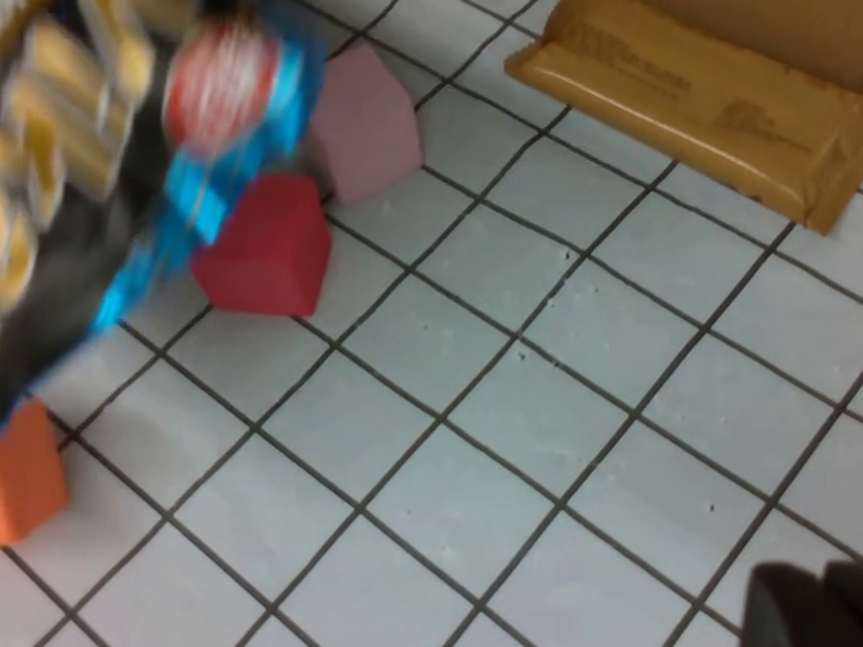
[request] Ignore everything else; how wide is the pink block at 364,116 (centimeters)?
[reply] 4.1
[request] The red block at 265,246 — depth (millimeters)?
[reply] 316
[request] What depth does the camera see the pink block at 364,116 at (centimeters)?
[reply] 34.3
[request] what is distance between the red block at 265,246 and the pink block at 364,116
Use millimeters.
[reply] 63
